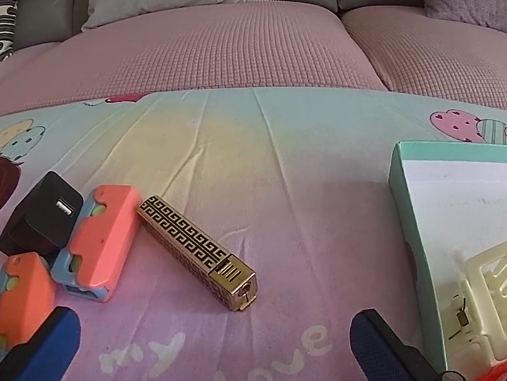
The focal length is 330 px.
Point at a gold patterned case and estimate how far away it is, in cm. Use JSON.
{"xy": [196, 251], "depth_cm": 15.3}
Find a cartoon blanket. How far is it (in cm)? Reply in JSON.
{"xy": [207, 370], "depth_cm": 13.1}
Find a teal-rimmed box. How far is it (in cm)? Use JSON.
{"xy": [402, 180], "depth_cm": 14.9}
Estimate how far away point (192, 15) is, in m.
0.552
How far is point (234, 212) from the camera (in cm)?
18.9
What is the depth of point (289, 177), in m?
0.200
